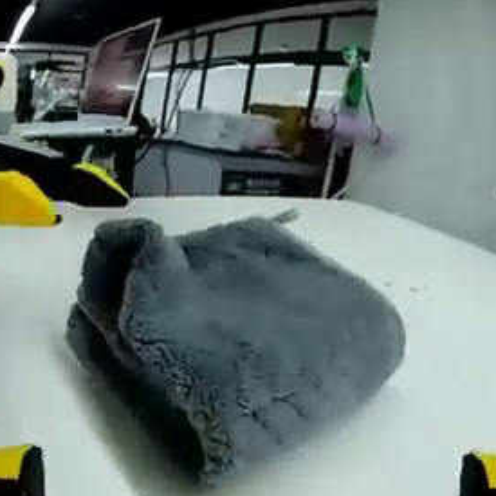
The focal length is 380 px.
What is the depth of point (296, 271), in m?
0.240
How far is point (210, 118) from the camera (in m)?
2.125
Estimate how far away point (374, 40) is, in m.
2.333
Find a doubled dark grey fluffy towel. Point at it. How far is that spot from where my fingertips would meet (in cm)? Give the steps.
Where the fingertips would meet: pixel (285, 430), depth ≈ 12.8 cm
Doubled dark grey fluffy towel: pixel (237, 341), depth ≈ 16.9 cm
Ahead = object depth - fingertip depth = 16.9 - 12.8 = 4.1 cm
Right of the fingertips ≈ -1.9 cm
Down from the fingertips ≈ -2.5 cm
Total distance = √(ahead² + right² + down²) = √(4.1² + (-1.9)² + (-2.5)²) = 5.2 cm
